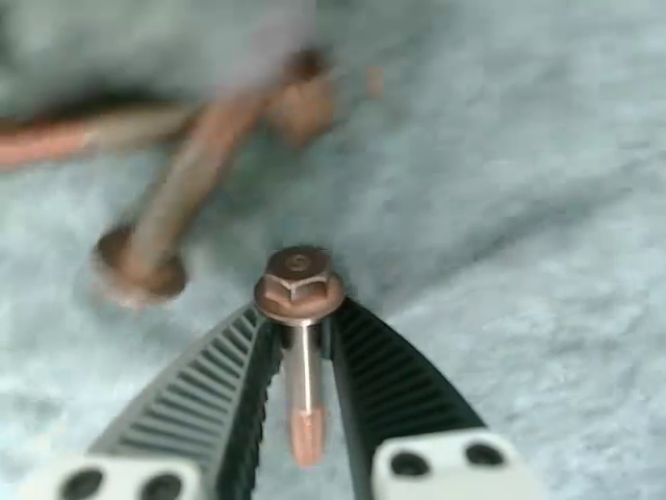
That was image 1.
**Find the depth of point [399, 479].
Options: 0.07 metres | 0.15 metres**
0.07 metres

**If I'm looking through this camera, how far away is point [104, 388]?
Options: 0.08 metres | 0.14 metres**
0.14 metres

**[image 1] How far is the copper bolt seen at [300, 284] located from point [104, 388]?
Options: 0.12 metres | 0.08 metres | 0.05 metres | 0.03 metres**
0.08 metres

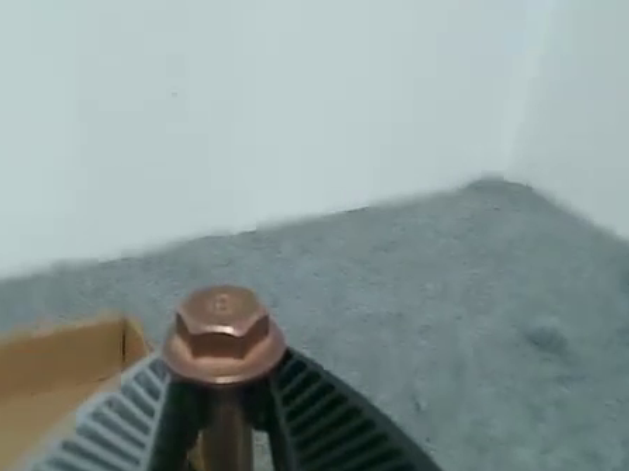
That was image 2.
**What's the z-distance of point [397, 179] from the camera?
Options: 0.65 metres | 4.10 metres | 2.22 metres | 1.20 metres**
0.65 metres

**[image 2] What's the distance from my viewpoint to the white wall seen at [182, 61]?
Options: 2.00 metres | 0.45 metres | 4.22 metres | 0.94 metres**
0.45 metres

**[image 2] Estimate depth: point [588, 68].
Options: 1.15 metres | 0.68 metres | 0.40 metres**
0.68 metres

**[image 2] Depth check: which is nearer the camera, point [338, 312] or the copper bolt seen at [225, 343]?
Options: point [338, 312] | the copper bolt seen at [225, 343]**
the copper bolt seen at [225, 343]

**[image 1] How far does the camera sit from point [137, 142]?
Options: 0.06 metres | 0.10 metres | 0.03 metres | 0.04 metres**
0.10 metres

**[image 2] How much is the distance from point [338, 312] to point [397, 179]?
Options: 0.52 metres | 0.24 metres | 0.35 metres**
0.24 metres

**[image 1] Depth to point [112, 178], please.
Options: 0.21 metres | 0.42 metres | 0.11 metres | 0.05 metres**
0.11 metres

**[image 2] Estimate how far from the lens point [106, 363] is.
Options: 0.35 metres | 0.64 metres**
0.35 metres

